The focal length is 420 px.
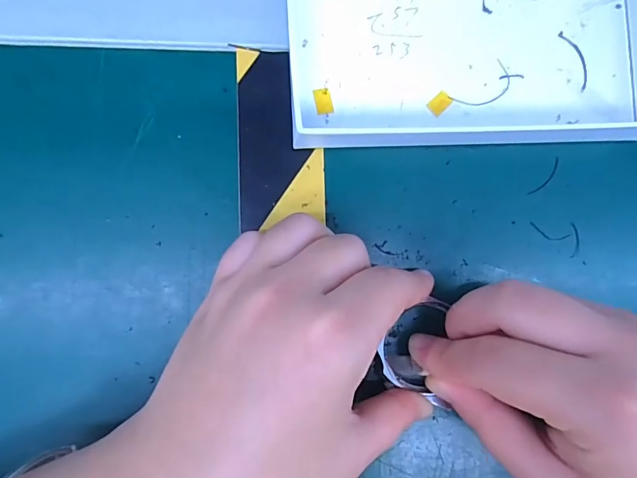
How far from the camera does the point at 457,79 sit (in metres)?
0.199

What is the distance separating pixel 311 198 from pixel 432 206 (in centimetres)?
5.8

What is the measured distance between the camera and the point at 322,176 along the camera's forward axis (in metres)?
0.194

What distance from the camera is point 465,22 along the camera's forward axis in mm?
201

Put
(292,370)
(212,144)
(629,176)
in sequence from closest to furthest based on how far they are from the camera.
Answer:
(292,370)
(212,144)
(629,176)

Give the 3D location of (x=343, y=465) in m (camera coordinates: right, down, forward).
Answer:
(0.008, 0.077, 0.142)

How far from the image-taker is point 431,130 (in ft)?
0.643

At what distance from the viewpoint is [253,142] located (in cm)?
19.0

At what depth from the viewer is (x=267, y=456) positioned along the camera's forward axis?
0.396ft

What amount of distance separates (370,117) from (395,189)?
0.117 ft

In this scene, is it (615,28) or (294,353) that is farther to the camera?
(615,28)

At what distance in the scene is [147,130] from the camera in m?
0.185

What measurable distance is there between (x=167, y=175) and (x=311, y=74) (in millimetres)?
80

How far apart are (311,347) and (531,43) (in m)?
0.184

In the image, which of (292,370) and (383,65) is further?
(383,65)

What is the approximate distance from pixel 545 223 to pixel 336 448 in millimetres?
147

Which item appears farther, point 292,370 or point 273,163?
point 273,163

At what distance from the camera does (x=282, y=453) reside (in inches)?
4.81

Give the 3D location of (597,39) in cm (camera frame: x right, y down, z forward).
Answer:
(13.8, -9.9, 20.8)

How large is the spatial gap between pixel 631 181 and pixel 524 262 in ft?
0.231

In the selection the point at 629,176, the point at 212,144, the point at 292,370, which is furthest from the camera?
the point at 629,176

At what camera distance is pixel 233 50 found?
0.190 meters

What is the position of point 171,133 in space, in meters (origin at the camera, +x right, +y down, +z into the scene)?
(-0.066, -0.047, 0.186)
